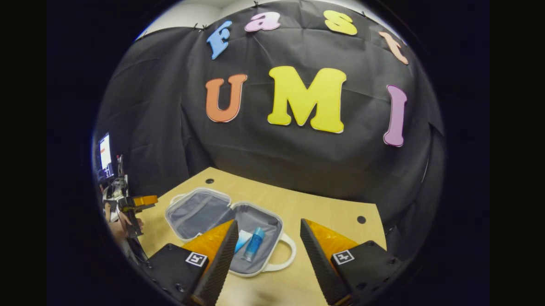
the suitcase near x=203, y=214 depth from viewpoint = 45.5 centimeters
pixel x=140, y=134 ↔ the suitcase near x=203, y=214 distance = 74.0 centimeters
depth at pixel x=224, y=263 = 8.2 centimeters
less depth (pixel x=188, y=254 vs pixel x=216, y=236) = Pixel x=188, y=254
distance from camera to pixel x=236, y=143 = 81.0 centimeters
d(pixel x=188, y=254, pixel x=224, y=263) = 3.4 centimeters
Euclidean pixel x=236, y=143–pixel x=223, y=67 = 50.3 centimeters
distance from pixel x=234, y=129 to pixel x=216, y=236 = 74.5 centimeters
